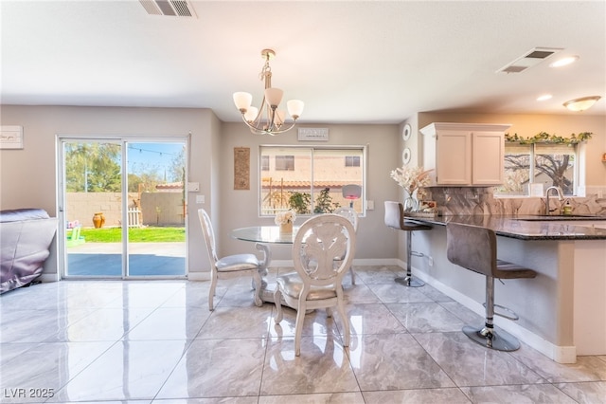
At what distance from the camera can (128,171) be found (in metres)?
3.63

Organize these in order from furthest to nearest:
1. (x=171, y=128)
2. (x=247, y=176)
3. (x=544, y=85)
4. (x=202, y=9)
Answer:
(x=247, y=176) → (x=171, y=128) → (x=544, y=85) → (x=202, y=9)

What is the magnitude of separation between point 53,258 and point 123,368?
2.95m

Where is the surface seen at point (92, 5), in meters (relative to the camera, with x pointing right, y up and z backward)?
(-1.40, 1.31, -1.63)

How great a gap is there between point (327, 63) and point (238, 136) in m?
2.31

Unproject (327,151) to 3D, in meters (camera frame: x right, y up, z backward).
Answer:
(0.43, 0.90, -4.35)

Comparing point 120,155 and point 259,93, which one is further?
point 120,155

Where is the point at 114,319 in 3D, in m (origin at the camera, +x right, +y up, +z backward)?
(-1.86, -1.15, -2.41)

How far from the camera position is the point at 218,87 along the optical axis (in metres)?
2.83

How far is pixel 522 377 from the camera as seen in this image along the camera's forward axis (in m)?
1.61

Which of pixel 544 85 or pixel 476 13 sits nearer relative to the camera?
pixel 476 13

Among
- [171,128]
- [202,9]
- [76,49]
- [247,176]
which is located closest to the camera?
[202,9]

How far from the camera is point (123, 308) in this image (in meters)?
2.65

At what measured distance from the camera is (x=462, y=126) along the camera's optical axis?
329 cm

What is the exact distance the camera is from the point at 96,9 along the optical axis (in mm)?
1660

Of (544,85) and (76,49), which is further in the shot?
(544,85)

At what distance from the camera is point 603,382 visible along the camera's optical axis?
1.56 metres

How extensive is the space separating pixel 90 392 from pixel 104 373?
17 centimetres

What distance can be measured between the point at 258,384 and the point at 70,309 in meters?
2.44

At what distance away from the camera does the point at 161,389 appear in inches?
59.9

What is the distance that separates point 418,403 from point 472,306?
1618 mm

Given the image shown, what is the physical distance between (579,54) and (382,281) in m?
3.05

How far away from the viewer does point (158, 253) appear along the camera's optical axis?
4.34m
